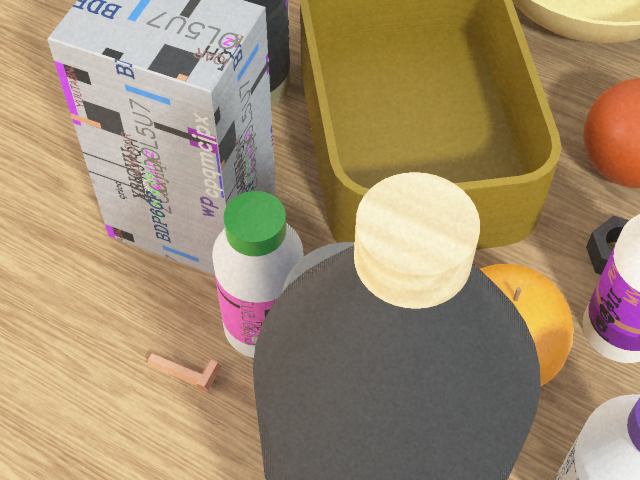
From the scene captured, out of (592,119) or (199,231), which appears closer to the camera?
(199,231)

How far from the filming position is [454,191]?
25.1 centimetres

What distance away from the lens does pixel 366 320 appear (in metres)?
0.262

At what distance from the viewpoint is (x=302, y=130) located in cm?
66.0

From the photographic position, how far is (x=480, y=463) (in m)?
0.287

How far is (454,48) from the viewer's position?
0.696 meters

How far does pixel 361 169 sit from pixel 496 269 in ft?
0.453

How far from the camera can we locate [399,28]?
699 mm

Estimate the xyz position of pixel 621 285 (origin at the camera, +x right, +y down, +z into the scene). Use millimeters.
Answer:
(154, 23, 519)

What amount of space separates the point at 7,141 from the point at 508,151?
321 millimetres

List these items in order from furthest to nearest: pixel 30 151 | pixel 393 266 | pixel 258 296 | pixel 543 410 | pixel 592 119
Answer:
pixel 30 151, pixel 592 119, pixel 543 410, pixel 258 296, pixel 393 266

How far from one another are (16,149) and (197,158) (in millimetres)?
199

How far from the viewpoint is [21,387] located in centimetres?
56.0

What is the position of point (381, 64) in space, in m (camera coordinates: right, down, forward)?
(0.042, -0.119, 0.687)

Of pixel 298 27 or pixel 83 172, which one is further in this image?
pixel 298 27

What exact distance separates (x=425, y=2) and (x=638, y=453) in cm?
36.5

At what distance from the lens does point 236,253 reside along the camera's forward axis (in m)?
0.499
